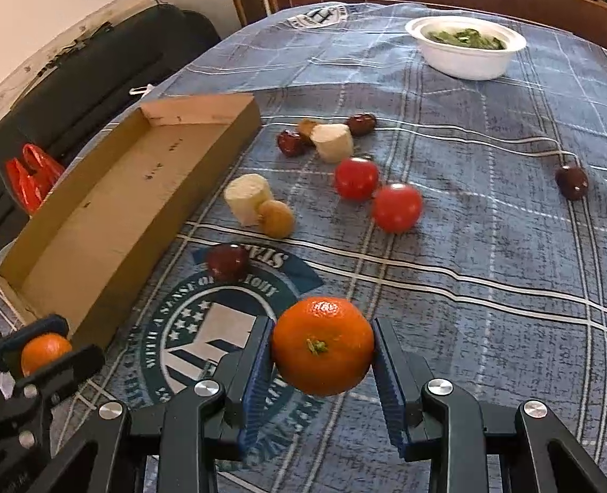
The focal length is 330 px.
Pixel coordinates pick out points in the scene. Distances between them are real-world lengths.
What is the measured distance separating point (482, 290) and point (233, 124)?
9.81 inches

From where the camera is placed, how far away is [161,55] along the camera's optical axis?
106.2 cm

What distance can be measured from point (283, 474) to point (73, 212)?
0.364 metres

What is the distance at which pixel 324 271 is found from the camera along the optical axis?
21.2 cm

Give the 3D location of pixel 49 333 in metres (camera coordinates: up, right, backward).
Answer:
(-0.049, -0.145, -0.141)

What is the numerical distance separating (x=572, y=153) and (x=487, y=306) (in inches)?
7.68

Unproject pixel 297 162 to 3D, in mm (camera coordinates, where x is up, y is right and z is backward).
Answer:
(74, -6, -285)

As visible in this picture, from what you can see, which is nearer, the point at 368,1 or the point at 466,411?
the point at 466,411

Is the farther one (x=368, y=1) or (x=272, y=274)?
(x=368, y=1)

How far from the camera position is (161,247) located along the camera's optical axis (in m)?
0.242

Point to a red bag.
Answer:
(33, 180)

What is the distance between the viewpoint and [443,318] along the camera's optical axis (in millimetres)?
172

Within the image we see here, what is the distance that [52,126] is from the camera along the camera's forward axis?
0.883m

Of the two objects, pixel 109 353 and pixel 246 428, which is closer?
pixel 246 428

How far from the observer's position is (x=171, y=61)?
109.2 centimetres

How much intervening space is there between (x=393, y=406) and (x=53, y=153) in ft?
4.282

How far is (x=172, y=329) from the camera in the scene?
0.209m

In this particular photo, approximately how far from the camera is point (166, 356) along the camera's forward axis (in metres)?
0.198
